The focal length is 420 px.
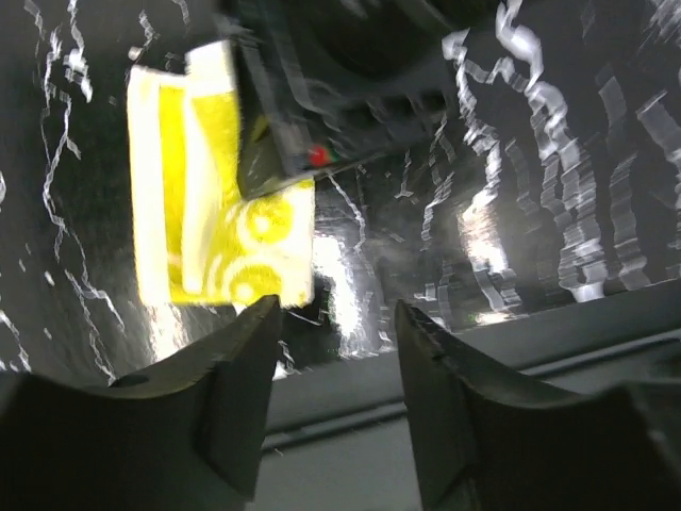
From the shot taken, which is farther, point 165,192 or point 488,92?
point 488,92

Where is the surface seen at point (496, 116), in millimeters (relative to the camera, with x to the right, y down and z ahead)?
(96, -89, 256)

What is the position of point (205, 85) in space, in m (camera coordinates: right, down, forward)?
(-0.066, -0.084, 0.200)

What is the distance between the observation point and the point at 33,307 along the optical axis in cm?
22.1

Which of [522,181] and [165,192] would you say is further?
[522,181]

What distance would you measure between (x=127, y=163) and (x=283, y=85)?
14.9 cm

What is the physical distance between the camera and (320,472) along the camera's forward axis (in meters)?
0.239

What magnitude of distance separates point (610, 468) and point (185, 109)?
0.727 ft

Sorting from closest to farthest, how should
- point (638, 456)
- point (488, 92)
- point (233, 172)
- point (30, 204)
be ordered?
point (638, 456)
point (233, 172)
point (30, 204)
point (488, 92)

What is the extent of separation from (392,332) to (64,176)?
0.202 m

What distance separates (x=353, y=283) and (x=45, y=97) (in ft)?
0.647

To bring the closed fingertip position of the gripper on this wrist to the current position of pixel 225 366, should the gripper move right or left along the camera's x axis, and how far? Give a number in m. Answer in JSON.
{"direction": "left", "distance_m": 0.022}

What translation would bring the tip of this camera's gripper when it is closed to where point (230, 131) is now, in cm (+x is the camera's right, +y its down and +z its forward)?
(-5.1, -8.0, 4.8)

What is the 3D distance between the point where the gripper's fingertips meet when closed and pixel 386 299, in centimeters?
10.1

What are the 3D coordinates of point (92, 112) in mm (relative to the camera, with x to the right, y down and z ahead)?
(-137, -81, 225)

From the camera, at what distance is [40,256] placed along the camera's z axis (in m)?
0.221

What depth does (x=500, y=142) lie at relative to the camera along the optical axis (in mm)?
256

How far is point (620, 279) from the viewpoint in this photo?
26.7 centimetres

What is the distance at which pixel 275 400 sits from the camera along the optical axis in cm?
23.9

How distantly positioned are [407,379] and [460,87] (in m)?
0.198

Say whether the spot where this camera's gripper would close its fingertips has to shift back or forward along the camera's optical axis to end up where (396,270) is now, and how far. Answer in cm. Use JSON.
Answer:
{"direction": "forward", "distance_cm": 9.8}

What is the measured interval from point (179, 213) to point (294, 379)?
0.112 meters

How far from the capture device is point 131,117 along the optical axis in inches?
8.47

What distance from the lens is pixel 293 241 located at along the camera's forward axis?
0.208 m

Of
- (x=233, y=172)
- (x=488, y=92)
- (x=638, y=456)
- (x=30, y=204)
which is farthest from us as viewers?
(x=488, y=92)

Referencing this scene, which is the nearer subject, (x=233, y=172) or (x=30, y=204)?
(x=233, y=172)

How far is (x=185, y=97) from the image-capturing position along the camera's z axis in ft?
0.687
